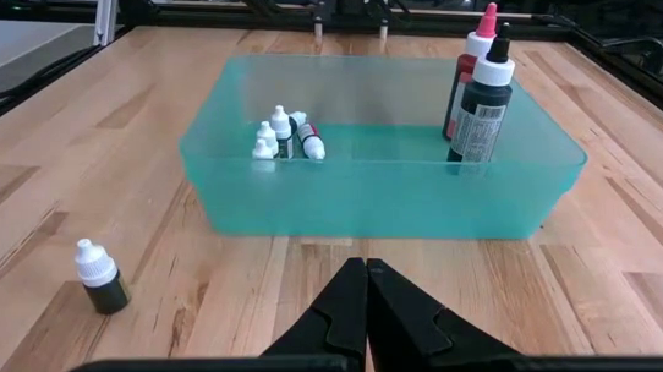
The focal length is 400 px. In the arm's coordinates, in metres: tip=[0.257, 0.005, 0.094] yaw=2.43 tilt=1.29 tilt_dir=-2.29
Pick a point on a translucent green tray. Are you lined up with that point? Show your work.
Translucent green tray: pixel (385, 190)
Spot straight below the gripper: below the picture
Offset right in the picture ~ 0.026 m
Offset up in the picture ~ 0.129 m
Picture right, in the arm's axes = (cos(yaw), sin(yaw)) = (cos(2.43), sin(2.43)) = (-0.757, 0.653)
Picture up, in the arm's axes = (-sin(yaw), cos(yaw)) = (-0.653, -0.757)
Move = offset right * picture right + offset up * picture up = 0.026 * (-0.757, 0.653) + 0.129 * (-0.653, -0.757) = (-0.104, -0.081) m
Target = tip + move = (0.257, 0.005) + (-0.104, -0.081) = (0.153, -0.076) m
Length of the move = sqrt((-0.104)**2 + (-0.081)**2) = 0.132 m
Lined up (within 0.02 m)? 0.132 >= 0.02, so no
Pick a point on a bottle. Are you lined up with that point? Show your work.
Bottle: pixel (488, 89)
Spot straight below the gripper: below the picture
Offset right in the picture ~ 0.107 m
Offset up in the picture ~ 0.204 m
Picture right, in the arm's axes = (cos(yaw), sin(yaw)) = (cos(2.43), sin(2.43)) = (-0.757, 0.653)
Picture up, in the arm's axes = (-sin(yaw), cos(yaw)) = (-0.653, -0.757)
Move = offset right * picture right + offset up * picture up = 0.107 * (-0.757, 0.653) + 0.204 * (-0.653, -0.757) = (-0.214, -0.085) m
Target = tip + move = (0.257, 0.005) + (-0.214, -0.085) = (0.043, -0.080) m
Length of the move = sqrt((-0.214)**2 + (-0.085)**2) = 0.230 m
Lined up (within 0.02 m)? 0.230 >= 0.02, so no
